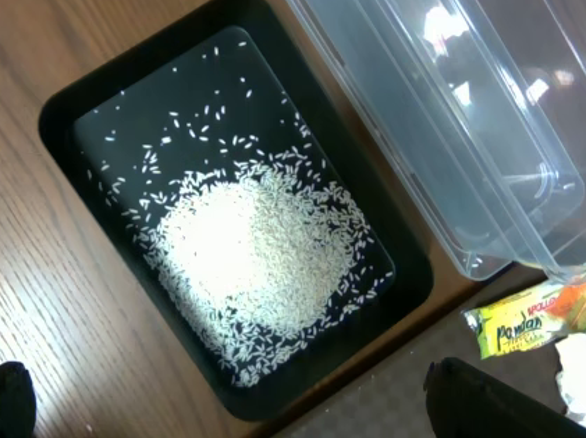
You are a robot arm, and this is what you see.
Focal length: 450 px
How far must you still advance to be level with the black tray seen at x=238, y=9? Answer: ~0.311m
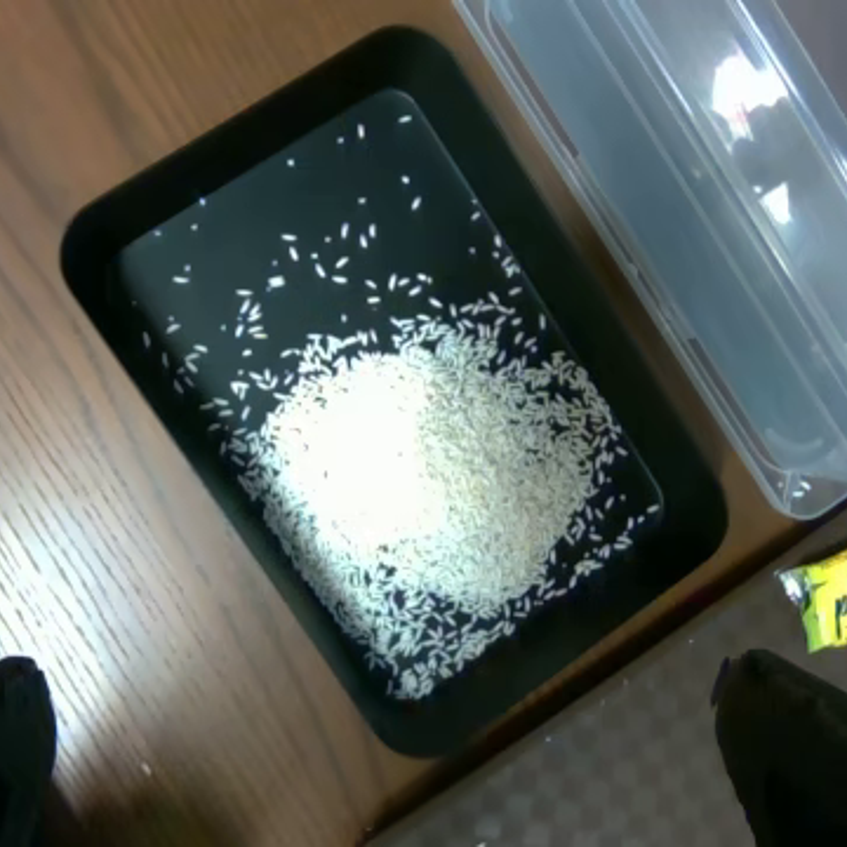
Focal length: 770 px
How far must you still advance to be level with the black tray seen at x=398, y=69? Answer: ~0.314m
